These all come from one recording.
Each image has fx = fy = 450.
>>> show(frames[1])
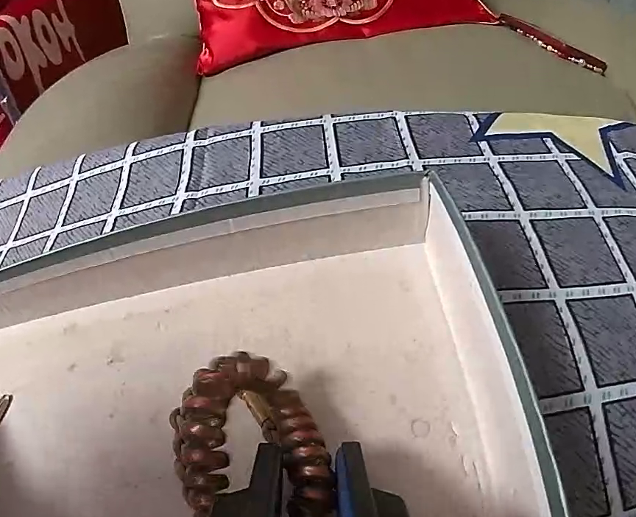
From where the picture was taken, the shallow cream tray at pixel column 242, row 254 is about 17.0 centimetres away.
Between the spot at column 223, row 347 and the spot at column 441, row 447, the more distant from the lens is the spot at column 223, row 347.
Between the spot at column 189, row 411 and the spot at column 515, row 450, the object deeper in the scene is the spot at column 189, row 411.
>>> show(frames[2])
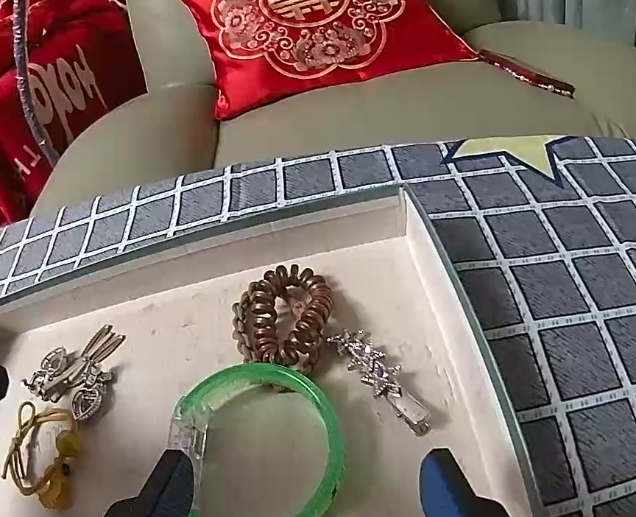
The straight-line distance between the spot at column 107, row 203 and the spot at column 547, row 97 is 52.3 centimetres.
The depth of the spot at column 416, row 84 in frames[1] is 44.0 centimetres.
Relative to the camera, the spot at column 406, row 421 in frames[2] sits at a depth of 17.4 centimetres.
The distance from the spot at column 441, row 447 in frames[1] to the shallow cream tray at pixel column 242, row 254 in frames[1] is 9.9 centimetres.
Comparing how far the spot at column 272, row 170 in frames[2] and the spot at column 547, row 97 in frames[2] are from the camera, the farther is the spot at column 547, row 97 in frames[2].
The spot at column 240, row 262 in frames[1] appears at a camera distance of 17.3 centimetres.
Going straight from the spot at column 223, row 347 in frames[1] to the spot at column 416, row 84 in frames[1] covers 38.0 centimetres.
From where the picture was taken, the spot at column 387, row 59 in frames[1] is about 48.7 centimetres away.
